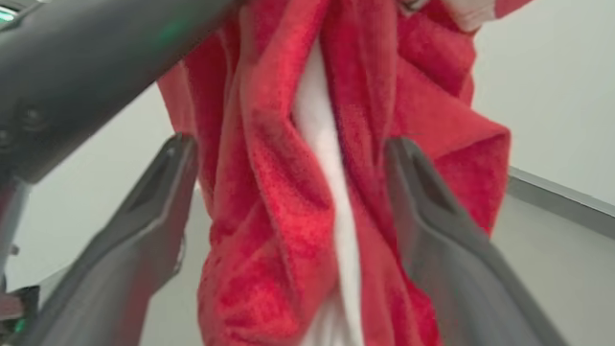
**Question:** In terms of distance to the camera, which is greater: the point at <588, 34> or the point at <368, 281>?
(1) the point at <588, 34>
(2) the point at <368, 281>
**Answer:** 1

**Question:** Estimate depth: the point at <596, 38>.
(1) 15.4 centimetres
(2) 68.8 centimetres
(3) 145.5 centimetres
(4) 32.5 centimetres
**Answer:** 2

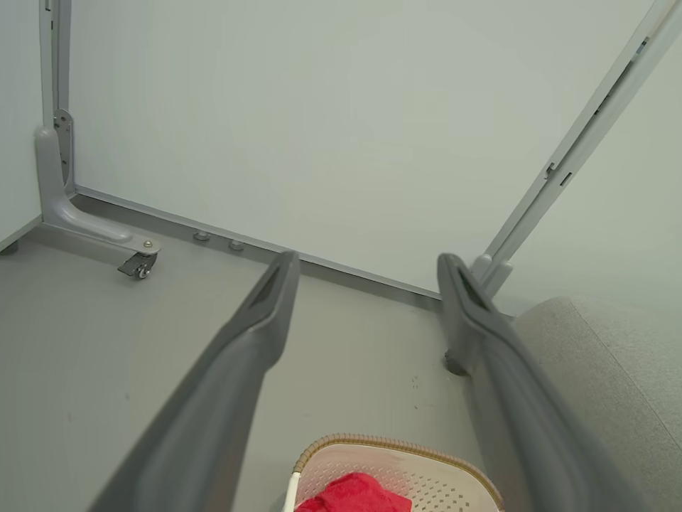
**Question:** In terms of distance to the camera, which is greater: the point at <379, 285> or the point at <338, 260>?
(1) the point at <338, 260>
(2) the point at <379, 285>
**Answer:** 2

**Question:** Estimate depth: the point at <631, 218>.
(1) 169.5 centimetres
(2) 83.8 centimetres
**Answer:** 2

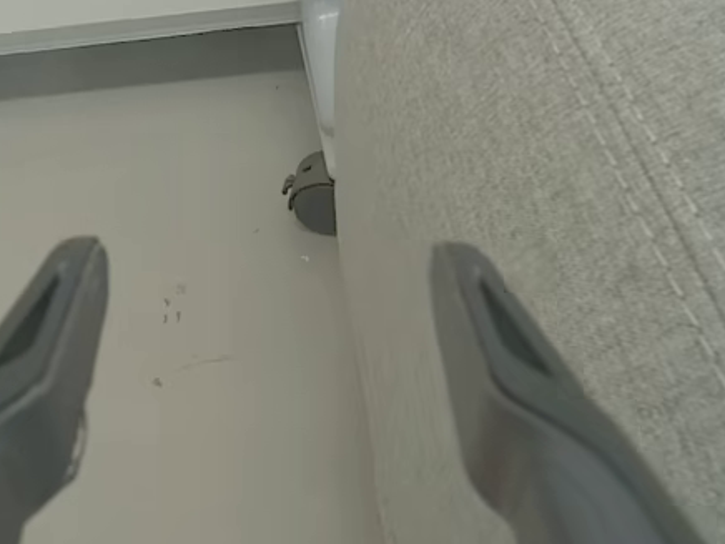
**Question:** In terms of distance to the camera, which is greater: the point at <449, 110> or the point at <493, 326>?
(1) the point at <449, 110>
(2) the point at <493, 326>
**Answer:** 1

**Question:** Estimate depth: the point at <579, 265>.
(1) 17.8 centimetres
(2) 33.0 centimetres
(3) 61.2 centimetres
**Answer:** 1

